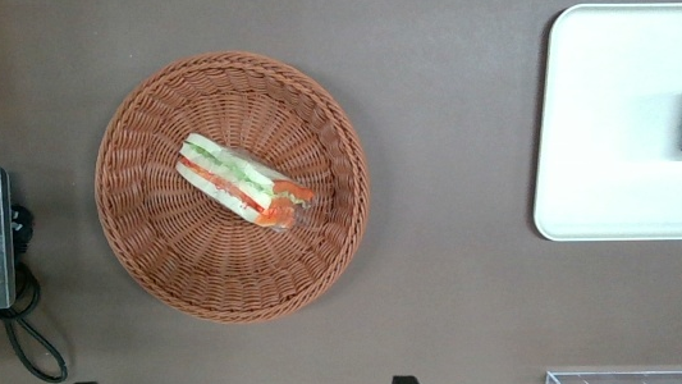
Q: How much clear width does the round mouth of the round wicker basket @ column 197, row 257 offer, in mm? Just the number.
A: 277
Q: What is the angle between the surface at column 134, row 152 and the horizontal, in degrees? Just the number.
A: 53
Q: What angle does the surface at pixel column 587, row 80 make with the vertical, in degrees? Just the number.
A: 90
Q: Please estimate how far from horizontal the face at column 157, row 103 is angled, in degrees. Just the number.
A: 54
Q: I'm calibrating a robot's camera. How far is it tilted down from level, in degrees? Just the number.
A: 80
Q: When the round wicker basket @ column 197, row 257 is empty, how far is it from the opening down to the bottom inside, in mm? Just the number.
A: 43
